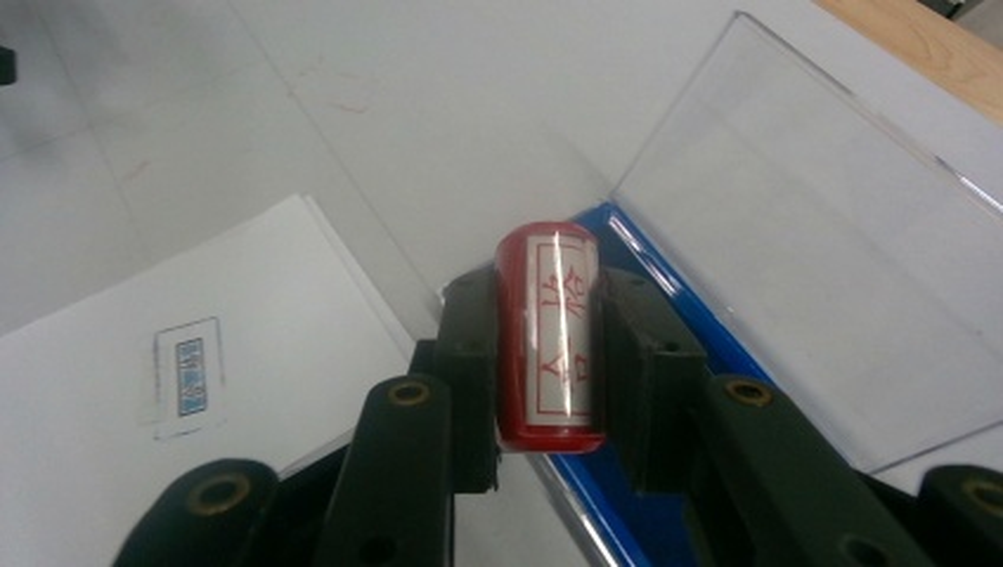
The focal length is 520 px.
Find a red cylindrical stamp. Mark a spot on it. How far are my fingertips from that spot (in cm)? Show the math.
Where the fingertips would meet: at (541, 312), depth ≈ 11.2 cm
Red cylindrical stamp: at (547, 256), depth ≈ 9.7 cm
Ahead = object depth - fingertip depth = 9.7 - 11.2 = -1.5 cm
Right of the fingertips ≈ 0.0 cm
Down from the fingertips ≈ -1.2 cm
Total distance = √(ahead² + right² + down²) = √((-1.5)² + 0.0² + (-1.2)²) = 1.9 cm
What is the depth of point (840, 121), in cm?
26.8
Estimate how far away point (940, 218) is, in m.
0.240
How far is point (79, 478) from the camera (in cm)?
17.3
